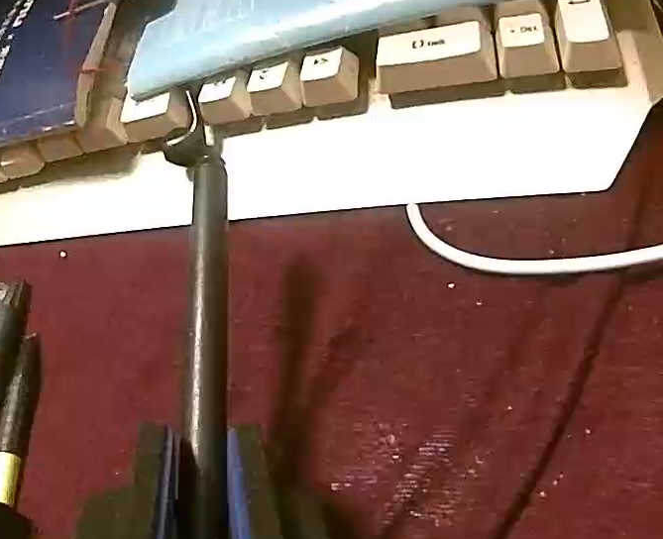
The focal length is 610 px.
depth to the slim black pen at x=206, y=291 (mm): 134
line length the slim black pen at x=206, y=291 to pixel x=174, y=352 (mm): 49
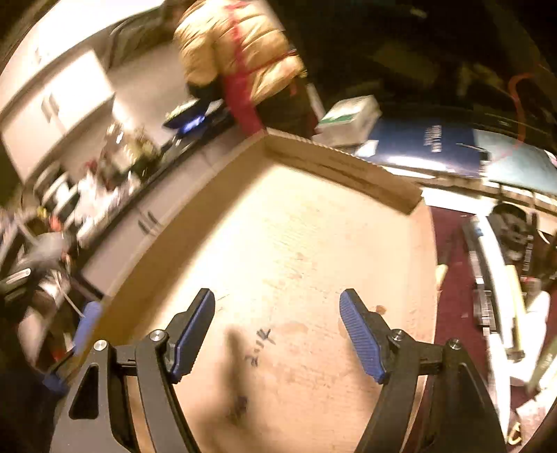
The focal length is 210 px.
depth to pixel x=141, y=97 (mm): 910
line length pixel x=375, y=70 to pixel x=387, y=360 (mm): 426
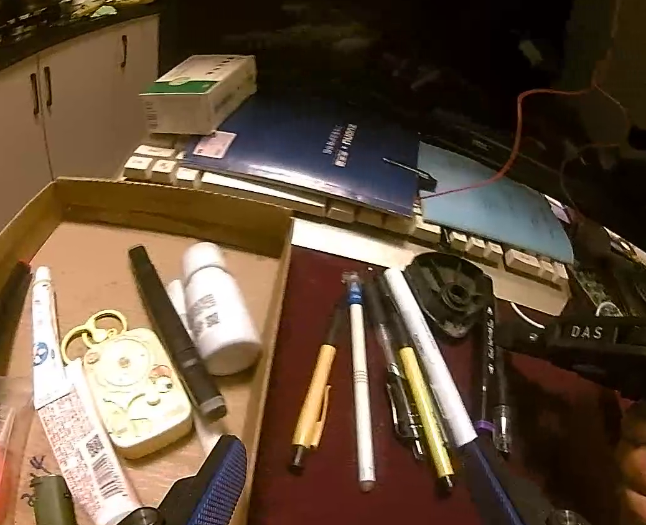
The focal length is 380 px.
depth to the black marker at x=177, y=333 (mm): 187
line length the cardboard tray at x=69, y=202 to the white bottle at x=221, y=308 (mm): 184
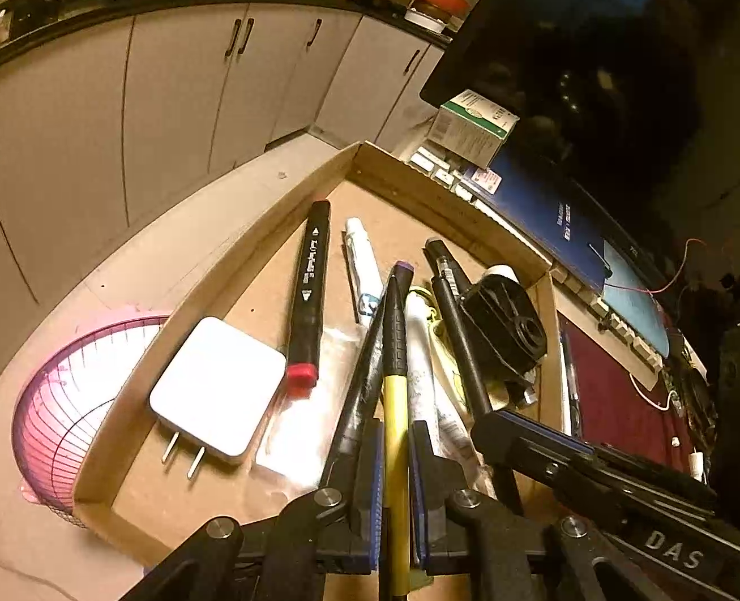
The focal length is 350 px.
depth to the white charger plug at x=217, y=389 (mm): 125
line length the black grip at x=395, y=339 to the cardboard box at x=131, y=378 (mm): 109
